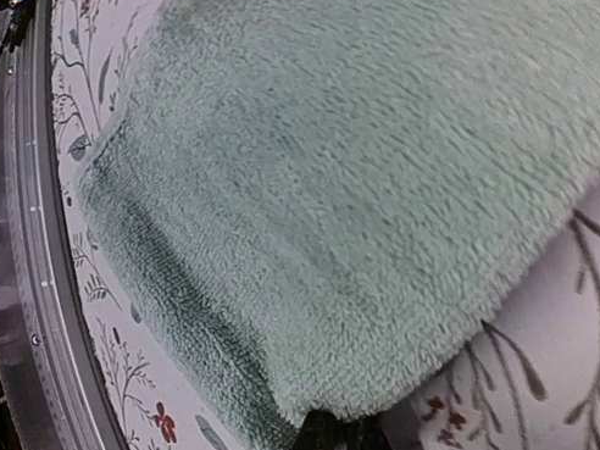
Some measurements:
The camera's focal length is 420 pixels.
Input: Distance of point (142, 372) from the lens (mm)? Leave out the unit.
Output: 170
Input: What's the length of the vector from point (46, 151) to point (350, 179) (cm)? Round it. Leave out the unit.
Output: 26
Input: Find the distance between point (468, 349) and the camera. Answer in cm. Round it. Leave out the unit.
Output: 8
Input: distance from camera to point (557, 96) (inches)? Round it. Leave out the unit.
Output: 2
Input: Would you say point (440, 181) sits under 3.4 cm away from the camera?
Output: no
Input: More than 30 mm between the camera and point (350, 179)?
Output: yes
